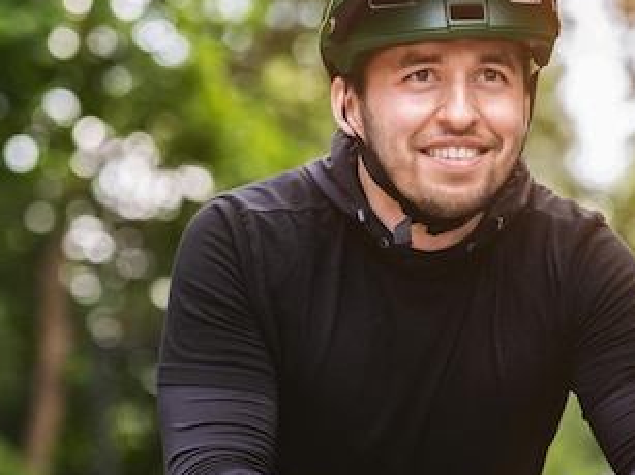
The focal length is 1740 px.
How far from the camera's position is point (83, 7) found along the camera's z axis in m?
17.0

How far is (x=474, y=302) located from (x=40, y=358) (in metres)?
20.5

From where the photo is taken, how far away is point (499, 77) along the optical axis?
108 inches

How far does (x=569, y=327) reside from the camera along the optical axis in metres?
2.89

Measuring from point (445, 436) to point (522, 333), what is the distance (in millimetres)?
213

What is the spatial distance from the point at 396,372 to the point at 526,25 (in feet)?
1.97

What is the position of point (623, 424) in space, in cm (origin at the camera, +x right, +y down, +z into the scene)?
(49, 30, 273)

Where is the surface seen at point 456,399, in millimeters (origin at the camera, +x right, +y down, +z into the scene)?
(227, 267, 2839)

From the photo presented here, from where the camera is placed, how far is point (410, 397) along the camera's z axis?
2.84 metres

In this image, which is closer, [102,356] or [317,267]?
[317,267]

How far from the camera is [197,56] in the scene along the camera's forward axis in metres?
18.6

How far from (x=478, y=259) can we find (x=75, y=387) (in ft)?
70.7

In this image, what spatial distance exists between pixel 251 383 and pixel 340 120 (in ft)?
1.60

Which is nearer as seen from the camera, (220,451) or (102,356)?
(220,451)

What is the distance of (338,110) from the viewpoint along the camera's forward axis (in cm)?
294

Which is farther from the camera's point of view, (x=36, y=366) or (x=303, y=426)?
(x=36, y=366)

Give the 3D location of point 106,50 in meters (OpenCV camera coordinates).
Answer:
(-2.18, -1.94, 18.28)

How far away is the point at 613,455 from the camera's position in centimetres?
274

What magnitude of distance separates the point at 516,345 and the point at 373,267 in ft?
0.89

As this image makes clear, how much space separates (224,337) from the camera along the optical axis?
2.76 metres

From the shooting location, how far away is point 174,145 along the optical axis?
19412 millimetres
